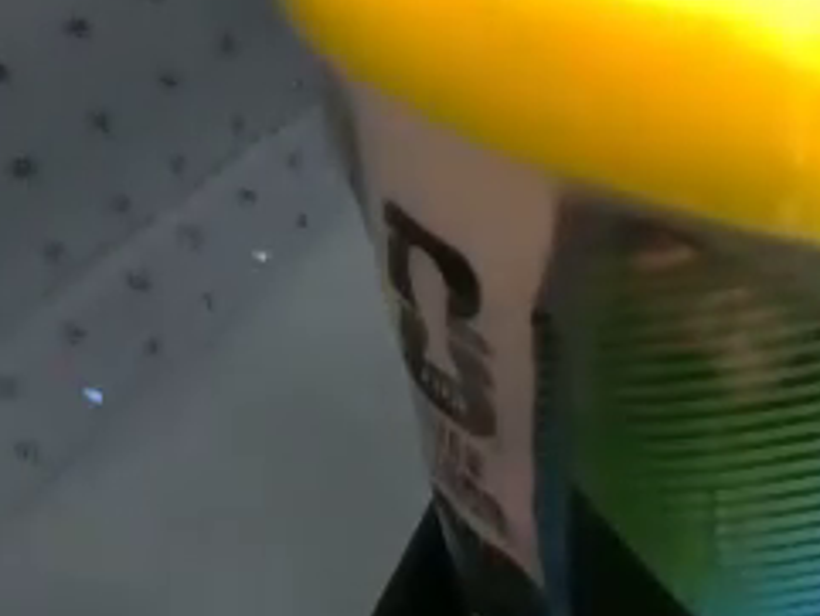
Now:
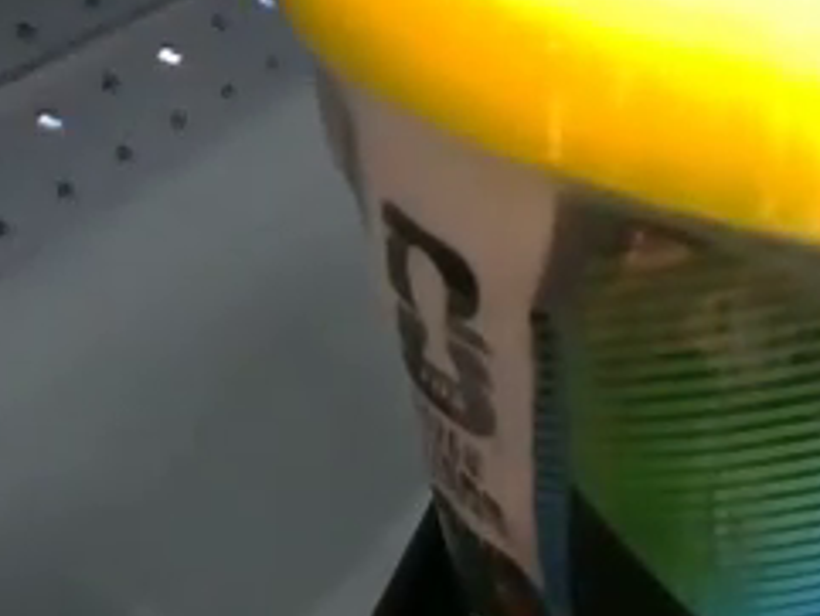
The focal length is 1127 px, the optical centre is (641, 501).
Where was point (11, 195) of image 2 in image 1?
[102, 362]
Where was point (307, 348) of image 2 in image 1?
[413, 508]
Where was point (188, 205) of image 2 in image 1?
[271, 350]
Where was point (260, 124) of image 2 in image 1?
[329, 250]
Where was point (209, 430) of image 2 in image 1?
[328, 609]
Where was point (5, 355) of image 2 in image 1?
[111, 536]
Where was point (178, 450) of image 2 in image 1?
out of view
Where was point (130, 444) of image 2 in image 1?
out of view
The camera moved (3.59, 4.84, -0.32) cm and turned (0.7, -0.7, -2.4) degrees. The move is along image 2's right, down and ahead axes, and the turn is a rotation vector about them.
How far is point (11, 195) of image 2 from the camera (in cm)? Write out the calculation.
Match in image 1: (102, 362)
Lens distortion: small
Without the rotation = (102, 362) rotated by (-0.7, 0.7, 2.4) degrees = (126, 355)
Parallax in y = 355 - 195 = 160 px
Pixels from centre = 355 - 501 = -146 px
Depth = (focal length × move down - pixels from centre × move ahead) / parallax = (1127 × 4.84 - (-146) × (-0.32)) / 160 = (5454.68 - 46.72) / 160 = 5407.96 / 160 = 33.8 cm
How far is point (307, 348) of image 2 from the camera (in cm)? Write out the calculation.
Match in image 1: (413, 508)
Lens distortion: small
Without the rotation = (413, 508) rotated by (-0.7, 0.7, 2.4) degrees = (427, 512)
Parallax in y = 512 - 348 = 164 px
Pixels from centre = 512 - 501 = 11 px
Depth = (focal length × move down - pixels from centre × move ahead) / parallax = (1127 × 4.84 - 11 × (-0.32)) / 164 = (5454.68 - (-3.52)) / 164 = 5458.2 / 164 = 33.3 cm
